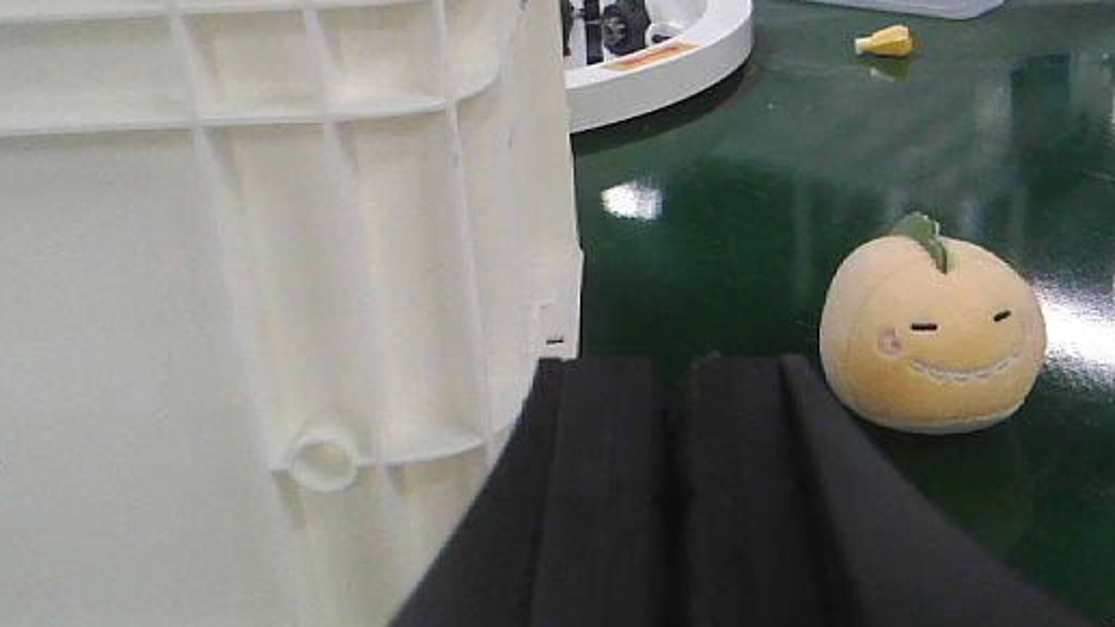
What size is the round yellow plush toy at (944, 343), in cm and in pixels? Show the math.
True size ≈ 7.9 cm
Opposite edges: (833, 282), (1027, 390)
Size in pixels = √((1027 - 833)² + (390 - 282)²) = 222 px
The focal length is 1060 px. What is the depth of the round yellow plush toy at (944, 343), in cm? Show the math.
Distance from the camera = focal length × true size / size in pixels = 1060 × 7.9 / 222 = 37.7 cm
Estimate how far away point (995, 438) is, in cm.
40.1
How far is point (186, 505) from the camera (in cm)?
27.9
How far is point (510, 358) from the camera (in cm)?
28.2
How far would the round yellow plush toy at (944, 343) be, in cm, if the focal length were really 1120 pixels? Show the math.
Distance from the camera = focal length × true size / size in pixels = 1120 × 7.9 / 222 = 39.9 cm
